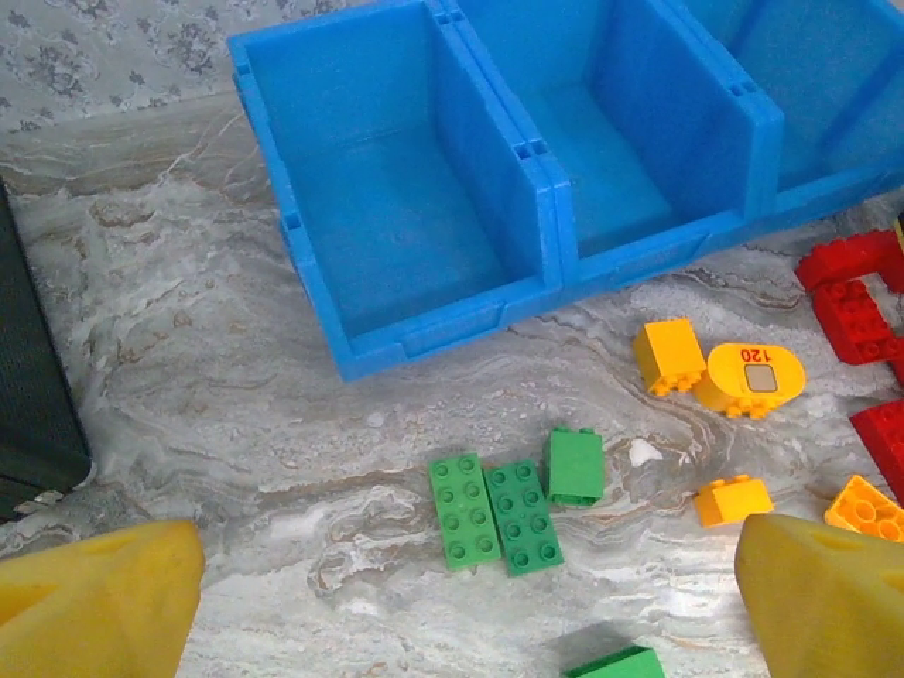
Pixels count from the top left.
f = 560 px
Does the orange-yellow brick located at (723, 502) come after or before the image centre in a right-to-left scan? before
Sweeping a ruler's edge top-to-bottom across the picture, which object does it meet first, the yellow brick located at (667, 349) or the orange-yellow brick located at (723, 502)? the yellow brick
